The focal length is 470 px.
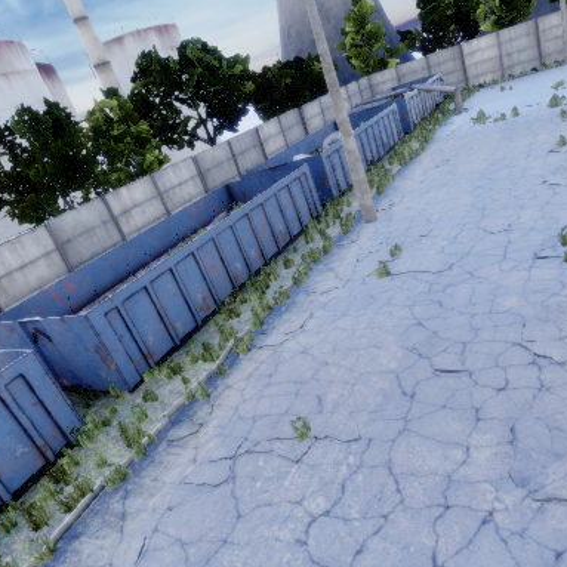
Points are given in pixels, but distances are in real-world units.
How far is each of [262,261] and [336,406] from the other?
340 inches

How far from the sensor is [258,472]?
299 inches

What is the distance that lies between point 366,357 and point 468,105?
30.5 meters

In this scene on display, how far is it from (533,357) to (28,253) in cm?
1595

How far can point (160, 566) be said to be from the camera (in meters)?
6.60

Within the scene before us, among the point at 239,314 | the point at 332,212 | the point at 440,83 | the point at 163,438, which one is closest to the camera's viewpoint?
the point at 163,438

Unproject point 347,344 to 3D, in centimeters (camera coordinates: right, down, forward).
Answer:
(141, 134, 1022)

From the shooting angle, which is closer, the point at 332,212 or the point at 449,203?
the point at 449,203

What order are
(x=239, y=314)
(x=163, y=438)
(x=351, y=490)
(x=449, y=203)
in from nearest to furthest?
(x=351, y=490) → (x=163, y=438) → (x=239, y=314) → (x=449, y=203)

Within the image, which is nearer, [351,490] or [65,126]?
[351,490]

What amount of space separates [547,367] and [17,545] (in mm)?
9315

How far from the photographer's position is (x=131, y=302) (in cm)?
1174

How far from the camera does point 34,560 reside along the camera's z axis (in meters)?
7.46

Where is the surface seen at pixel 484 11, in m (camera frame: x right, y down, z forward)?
(17.25, -23.12, 40.50)

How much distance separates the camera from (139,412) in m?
10.2

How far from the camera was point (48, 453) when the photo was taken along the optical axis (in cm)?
967

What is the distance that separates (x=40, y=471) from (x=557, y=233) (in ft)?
42.2

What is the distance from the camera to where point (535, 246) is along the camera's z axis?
1124 centimetres

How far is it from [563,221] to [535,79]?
28687mm

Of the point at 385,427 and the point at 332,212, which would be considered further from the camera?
the point at 332,212

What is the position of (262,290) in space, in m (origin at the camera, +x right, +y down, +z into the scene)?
(-0.59, 0.25, 14.44)

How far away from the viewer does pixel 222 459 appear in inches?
323

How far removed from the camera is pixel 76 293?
15.3 metres
